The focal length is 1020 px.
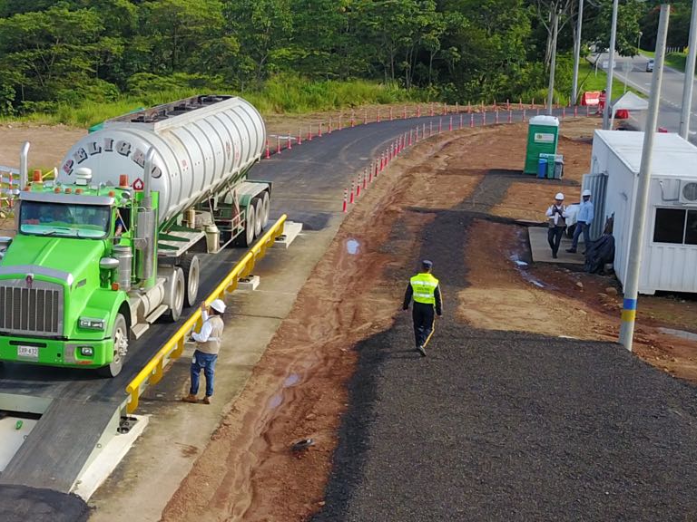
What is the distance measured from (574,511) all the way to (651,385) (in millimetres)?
5000

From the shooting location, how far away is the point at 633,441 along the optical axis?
45.7 ft

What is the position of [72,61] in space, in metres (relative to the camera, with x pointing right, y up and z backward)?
(-19.77, 14.32, -72.79)

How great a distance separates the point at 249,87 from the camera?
7062cm

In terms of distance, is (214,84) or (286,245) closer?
(286,245)

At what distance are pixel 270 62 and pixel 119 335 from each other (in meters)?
60.8

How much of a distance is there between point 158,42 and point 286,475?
68092 millimetres

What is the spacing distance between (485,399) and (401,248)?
1263 cm

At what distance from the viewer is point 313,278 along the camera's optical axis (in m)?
24.7

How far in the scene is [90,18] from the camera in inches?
2896

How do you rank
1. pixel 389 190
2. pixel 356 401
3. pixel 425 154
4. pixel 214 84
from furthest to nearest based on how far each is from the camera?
pixel 214 84 → pixel 425 154 → pixel 389 190 → pixel 356 401

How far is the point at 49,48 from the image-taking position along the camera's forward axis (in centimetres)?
7286

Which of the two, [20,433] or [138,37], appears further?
[138,37]

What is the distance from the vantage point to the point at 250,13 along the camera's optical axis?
72306mm

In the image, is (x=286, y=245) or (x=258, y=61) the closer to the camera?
(x=286, y=245)

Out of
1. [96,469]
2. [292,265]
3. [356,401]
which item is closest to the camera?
[96,469]

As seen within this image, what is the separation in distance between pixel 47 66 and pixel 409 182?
41853 millimetres

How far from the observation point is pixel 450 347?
1800cm

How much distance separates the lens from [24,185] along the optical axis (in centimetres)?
1653

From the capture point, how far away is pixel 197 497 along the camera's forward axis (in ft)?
43.0

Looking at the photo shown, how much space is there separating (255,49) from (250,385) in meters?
58.5

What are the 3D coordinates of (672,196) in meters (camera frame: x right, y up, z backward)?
(7.32, 1.47, -23.04)

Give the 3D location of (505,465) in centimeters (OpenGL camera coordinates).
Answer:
(201, -263, -1306)
